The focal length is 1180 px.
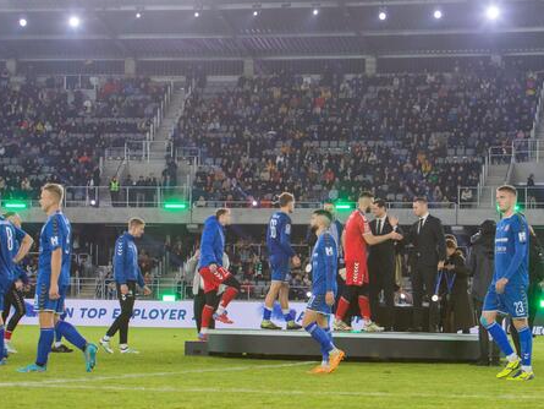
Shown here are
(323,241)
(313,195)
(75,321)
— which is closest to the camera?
(323,241)

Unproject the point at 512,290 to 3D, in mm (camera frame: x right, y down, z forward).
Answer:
(2793, 1000, 13682)

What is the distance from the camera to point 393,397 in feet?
36.0

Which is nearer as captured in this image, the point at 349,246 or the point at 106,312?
the point at 349,246

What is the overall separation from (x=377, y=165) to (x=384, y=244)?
88.4ft

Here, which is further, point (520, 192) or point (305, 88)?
point (305, 88)

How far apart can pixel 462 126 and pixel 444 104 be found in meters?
2.24

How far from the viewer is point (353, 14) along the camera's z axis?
4907 centimetres

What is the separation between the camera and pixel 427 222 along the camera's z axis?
17453 millimetres

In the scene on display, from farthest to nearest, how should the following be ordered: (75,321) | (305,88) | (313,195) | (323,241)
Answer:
(305,88) > (313,195) > (75,321) > (323,241)

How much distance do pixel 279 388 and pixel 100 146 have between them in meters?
37.9

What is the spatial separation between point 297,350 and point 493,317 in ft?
13.1

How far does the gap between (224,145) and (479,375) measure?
33533 millimetres

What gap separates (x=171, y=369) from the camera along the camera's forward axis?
48.3ft

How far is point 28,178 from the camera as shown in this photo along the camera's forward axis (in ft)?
150

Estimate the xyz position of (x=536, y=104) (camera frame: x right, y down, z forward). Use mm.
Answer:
(10616, -4005, 47442)

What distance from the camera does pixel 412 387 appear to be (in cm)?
1224

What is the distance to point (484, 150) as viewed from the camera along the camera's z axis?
44422 mm

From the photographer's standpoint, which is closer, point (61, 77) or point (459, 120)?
point (459, 120)

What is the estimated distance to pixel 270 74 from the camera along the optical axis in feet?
179

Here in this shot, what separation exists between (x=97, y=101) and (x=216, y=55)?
599 centimetres

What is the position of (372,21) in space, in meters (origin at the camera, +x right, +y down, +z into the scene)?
(4.24, -7.73, 49.97)

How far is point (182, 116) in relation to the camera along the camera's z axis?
165ft
